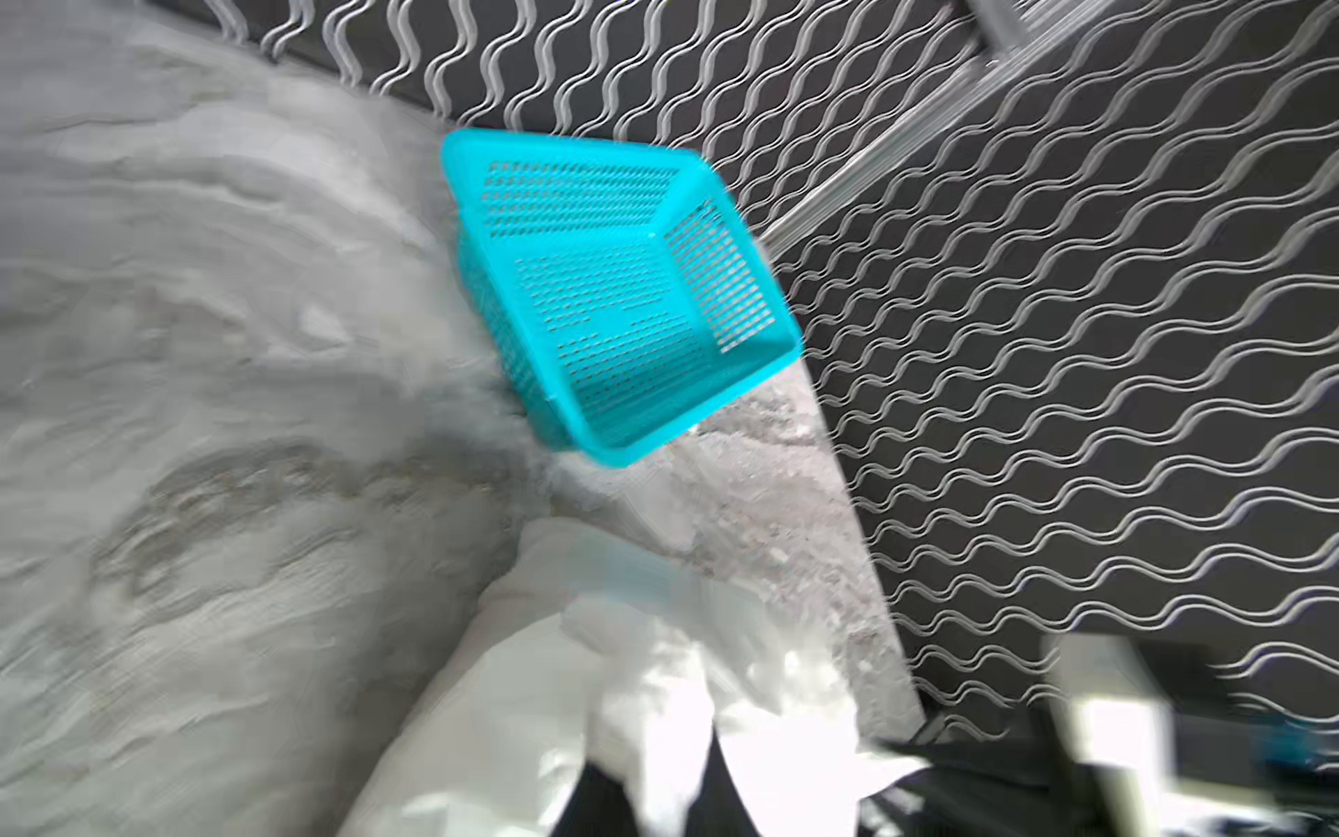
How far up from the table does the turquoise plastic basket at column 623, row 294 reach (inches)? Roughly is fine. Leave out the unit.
4

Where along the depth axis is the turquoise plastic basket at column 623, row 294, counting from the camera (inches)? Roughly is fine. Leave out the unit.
22

